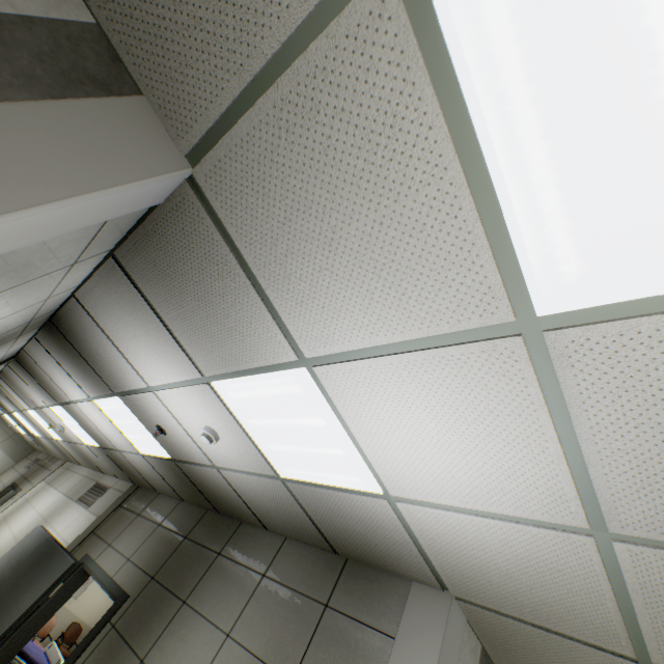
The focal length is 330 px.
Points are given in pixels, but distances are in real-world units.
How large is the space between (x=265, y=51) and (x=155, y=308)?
5.45 feet

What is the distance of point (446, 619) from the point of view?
7.09 ft

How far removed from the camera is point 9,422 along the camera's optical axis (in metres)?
12.7

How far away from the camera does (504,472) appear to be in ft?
4.60

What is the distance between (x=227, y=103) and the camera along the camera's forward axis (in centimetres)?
110

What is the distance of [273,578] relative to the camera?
10.1ft

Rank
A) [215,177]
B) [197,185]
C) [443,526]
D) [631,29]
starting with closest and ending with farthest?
[631,29]
[215,177]
[197,185]
[443,526]

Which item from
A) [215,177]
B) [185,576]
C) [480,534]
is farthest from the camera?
[185,576]

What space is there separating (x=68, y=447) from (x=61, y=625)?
569 centimetres

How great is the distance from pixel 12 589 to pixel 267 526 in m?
4.24

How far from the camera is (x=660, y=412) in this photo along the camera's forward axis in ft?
3.17

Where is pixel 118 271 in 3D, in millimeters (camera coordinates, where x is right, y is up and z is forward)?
(-1342, 382, 2090)

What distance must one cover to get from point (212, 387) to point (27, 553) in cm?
561

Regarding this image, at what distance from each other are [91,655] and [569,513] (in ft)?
15.3

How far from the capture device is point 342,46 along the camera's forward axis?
2.82 feet

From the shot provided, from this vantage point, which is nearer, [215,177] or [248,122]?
[248,122]

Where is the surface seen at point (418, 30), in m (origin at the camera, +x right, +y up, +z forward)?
(0.20, 0.71, 0.78)

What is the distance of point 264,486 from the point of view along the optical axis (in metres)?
2.90

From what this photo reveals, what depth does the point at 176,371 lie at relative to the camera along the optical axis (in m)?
2.49

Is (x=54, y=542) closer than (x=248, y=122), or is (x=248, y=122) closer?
(x=248, y=122)

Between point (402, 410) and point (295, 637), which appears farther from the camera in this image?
point (295, 637)

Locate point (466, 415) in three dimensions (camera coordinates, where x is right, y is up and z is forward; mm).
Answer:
(540, -336, 1334)

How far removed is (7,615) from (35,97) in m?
6.48
